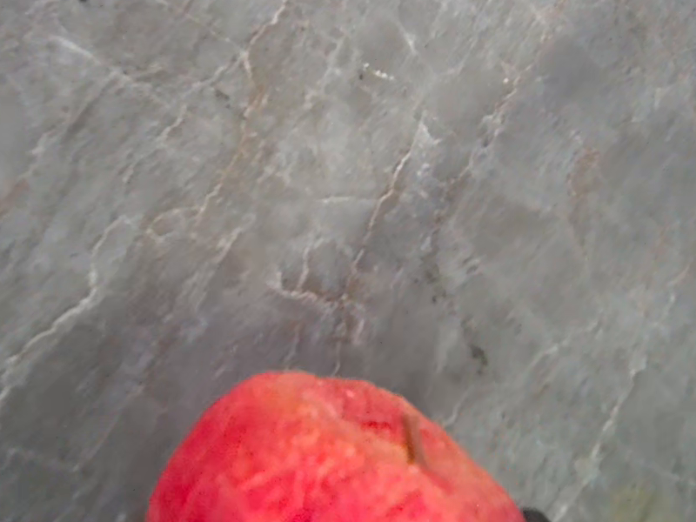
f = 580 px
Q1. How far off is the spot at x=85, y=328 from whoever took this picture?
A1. 11.3 centimetres.

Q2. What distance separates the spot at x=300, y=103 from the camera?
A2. 13.1 centimetres.

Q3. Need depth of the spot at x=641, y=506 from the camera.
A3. 13.9 centimetres.

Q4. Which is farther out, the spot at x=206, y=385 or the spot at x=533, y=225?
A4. The spot at x=533, y=225.

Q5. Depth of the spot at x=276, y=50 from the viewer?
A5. 13.1 centimetres.

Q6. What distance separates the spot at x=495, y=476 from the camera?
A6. 13.1 centimetres.

